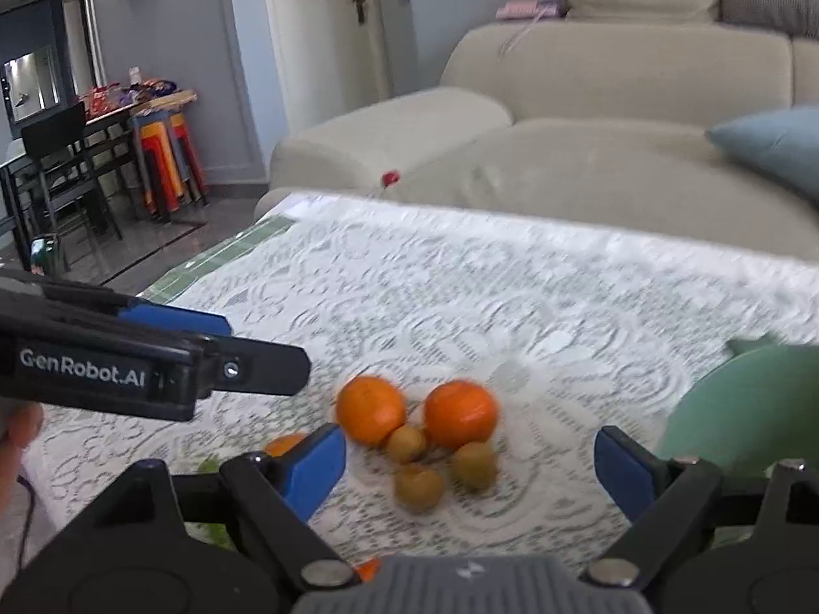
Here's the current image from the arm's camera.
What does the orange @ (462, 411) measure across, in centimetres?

4.4

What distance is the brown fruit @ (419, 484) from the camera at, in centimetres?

25.3

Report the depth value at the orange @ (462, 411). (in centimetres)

27.8

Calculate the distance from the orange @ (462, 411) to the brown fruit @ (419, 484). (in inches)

2.0

